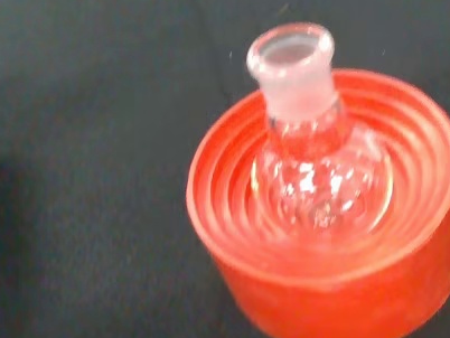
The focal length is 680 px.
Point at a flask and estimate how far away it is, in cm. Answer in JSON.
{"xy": [316, 158], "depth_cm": 22.8}
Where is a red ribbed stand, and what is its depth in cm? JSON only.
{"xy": [331, 268], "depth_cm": 21.5}
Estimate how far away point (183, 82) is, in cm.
36.0
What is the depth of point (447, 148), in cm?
23.0
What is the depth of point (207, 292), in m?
0.27
